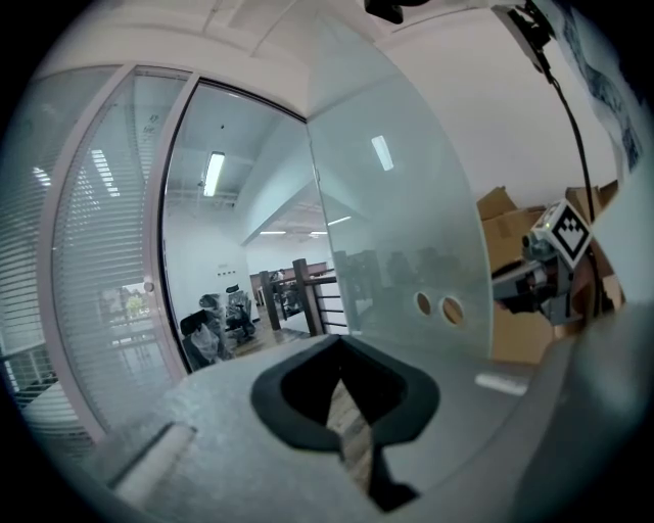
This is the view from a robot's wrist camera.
<question>Of pixel <204, 323> and pixel <253, 223>, which sits deeper in the scene?</question>
<answer>Pixel <253, 223> sits farther back.</answer>
<question>Is the gap between the camera and pixel <212, 323> smaller than 3 m? (yes/no)</question>
<answer>Yes.</answer>
<question>Out of pixel <345, 212> and pixel <271, 288>, which is closer in?</question>
<answer>Pixel <345, 212> is nearer.</answer>
<question>How far away does pixel <279, 122> sit from the point where this was shot?</question>
<answer>Maybe 1.88 m.</answer>
<question>How far is pixel <287, 307> from where the picture was taken?</question>
<answer>Approximately 3.30 m.</answer>
